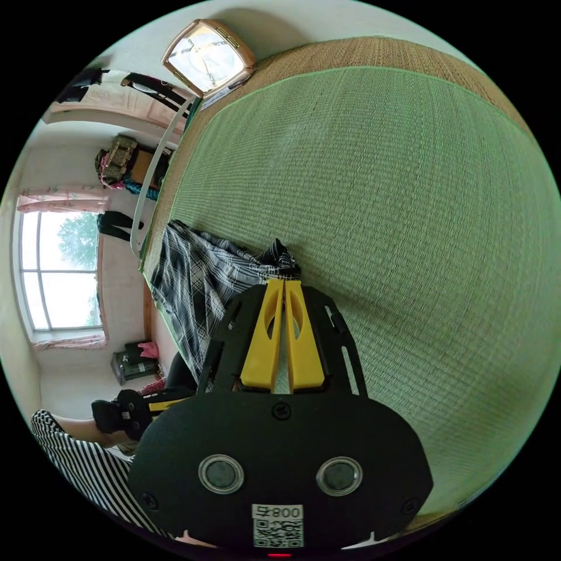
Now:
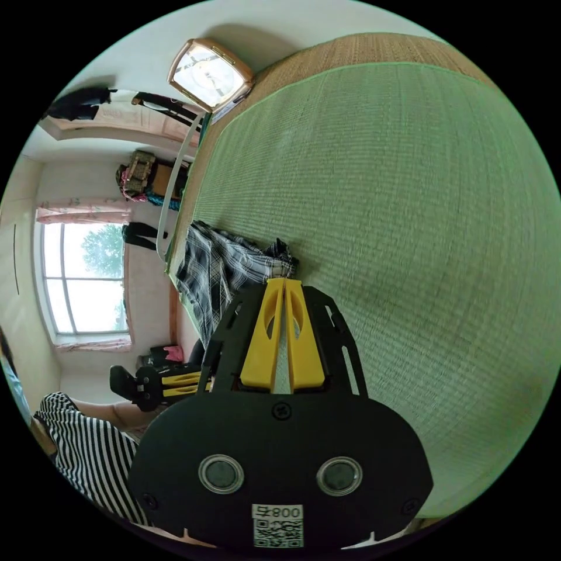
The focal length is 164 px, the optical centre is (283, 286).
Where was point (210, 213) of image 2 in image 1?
[190, 211]
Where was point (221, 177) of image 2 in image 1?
[206, 170]
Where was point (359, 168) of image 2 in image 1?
[386, 188]
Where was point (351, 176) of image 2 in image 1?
[376, 197]
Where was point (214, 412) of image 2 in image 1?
on the gripper
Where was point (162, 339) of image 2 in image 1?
[137, 335]
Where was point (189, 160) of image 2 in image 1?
[171, 148]
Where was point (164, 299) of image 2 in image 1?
[138, 292]
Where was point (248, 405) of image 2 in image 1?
on the gripper
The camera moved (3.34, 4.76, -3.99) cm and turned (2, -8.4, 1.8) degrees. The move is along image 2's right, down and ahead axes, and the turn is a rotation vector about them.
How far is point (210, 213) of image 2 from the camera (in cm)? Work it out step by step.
Match in image 1: (190, 211)
Lens distortion: too large to triangulate
Depth by eye ≈ 49.3 cm
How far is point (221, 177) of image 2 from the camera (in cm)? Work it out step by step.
Match in image 1: (206, 170)
Lens distortion: too large to triangulate
Depth by eye ≈ 45.9 cm
